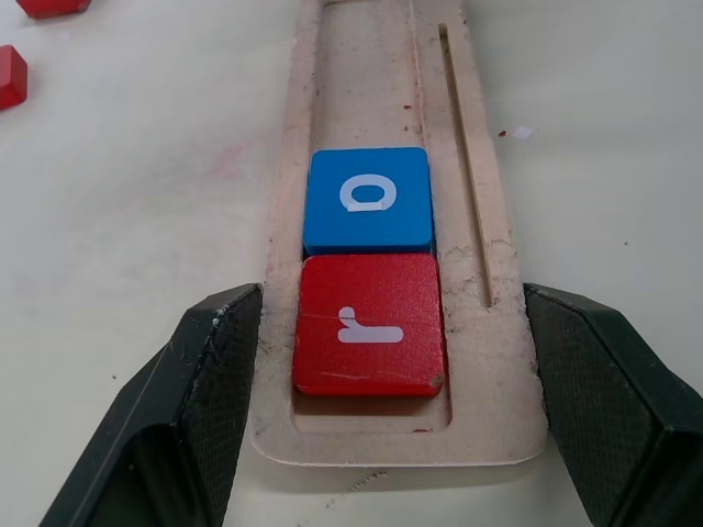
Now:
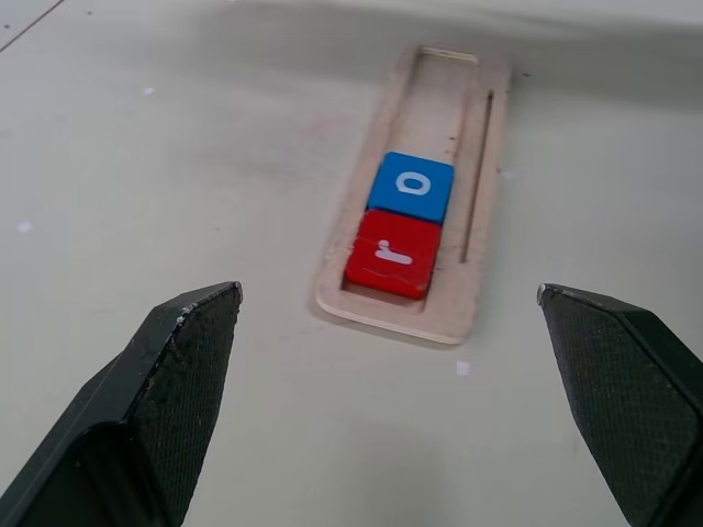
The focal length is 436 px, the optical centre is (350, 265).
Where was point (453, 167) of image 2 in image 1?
[422, 150]
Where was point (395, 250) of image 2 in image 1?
[371, 322]
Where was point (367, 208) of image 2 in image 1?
[304, 254]
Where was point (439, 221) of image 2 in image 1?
[428, 244]
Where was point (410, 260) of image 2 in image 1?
[400, 333]
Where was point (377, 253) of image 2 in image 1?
[340, 334]
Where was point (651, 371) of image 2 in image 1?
on the gripper
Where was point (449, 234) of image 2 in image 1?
[452, 262]
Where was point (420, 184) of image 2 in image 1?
[379, 192]
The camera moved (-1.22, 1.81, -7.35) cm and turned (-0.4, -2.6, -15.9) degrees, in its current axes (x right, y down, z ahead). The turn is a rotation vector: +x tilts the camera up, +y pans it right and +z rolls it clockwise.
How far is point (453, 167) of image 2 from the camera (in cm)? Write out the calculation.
Same point in image 1: (422, 150)
Lens distortion: small
With the camera's turn undone = (422, 150) rotated by (0.4, 2.6, 15.9) degrees = (472, 173)
Parallax in x = 472 - 453 = 19 px
Pixels from centre = 472 - 350 = 122 px
Depth = (focal length * move right - pixels from centre * move ahead) / parallax = (436 * (-1.22) - 122 * (-7.35)) / 19 = (-531.92 - (-896.7)) / 19 = 364.78 / 19 = 19.2 cm
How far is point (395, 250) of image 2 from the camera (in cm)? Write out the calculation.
Same point in image 1: (371, 322)
Lens distortion: small
With the camera's turn undone = (371, 322) rotated by (0.4, 2.6, 15.9) degrees = (375, 325)
Parallax in y = 325 - 250 = 75 px
Pixels from centre = 325 - 265 = 60 px
Depth = (focal length * move down - pixels from centre * move ahead) / parallax = (436 * 1.81 - 60 * (-7.35)) / 75 = (789.16 - (-441)) / 75 = 1230.16 / 75 = 16.4 cm
